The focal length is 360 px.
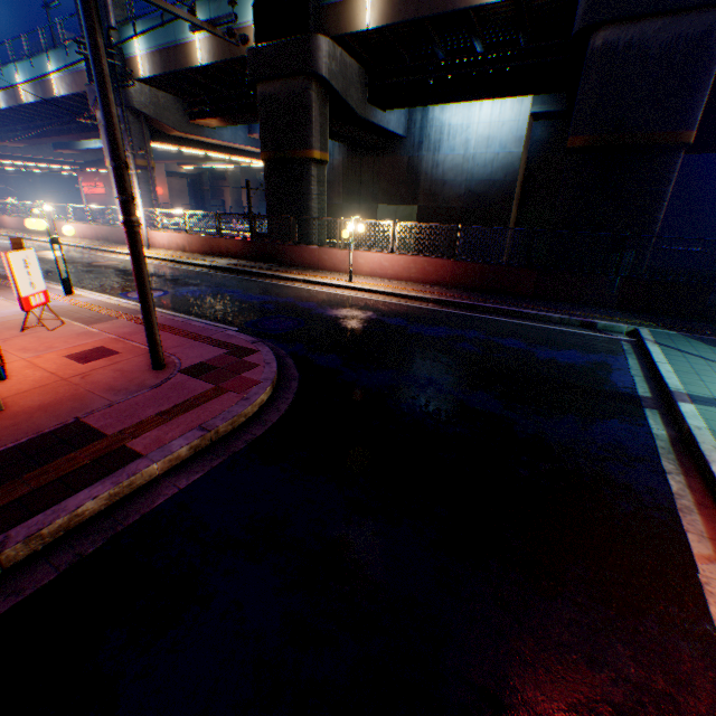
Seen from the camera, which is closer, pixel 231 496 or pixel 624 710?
pixel 624 710

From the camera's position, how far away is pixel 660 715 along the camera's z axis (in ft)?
7.50

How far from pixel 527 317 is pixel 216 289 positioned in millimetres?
10708

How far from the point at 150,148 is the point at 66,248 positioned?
836cm

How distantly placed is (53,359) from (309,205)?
13.7 meters

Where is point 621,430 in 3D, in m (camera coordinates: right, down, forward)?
(3.93, 1.08, 5.34)

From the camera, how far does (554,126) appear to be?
21031 millimetres

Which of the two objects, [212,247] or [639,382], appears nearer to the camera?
[639,382]

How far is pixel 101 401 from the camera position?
521cm

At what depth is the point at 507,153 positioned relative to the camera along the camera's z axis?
68.1ft

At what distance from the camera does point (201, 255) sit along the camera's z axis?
19781 mm

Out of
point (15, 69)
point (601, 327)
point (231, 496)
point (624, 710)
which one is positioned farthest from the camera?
point (15, 69)

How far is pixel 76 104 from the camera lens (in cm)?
2709

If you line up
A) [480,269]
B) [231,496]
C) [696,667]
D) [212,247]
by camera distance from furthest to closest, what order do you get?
[212,247]
[480,269]
[231,496]
[696,667]

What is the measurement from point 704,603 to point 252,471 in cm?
437

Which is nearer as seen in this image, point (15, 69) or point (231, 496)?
point (231, 496)

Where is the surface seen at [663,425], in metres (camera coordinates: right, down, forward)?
(4.67, 1.03, 5.46)

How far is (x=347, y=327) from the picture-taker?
31.2ft

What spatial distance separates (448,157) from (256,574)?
24.9m

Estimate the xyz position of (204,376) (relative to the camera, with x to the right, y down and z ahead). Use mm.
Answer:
(-2597, 312, 6043)

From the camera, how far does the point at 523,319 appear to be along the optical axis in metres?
10.7

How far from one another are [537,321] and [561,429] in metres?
6.11

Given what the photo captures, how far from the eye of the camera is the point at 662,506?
13.0 ft
